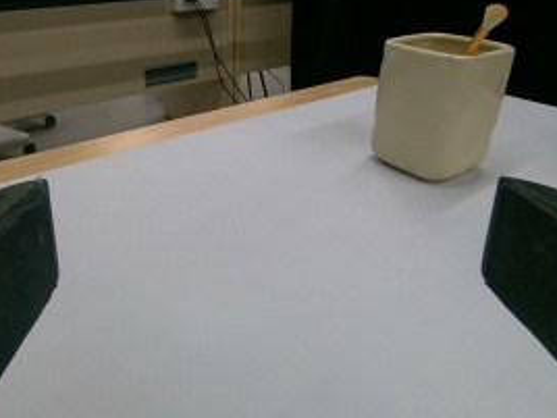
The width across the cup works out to 0.099 m.
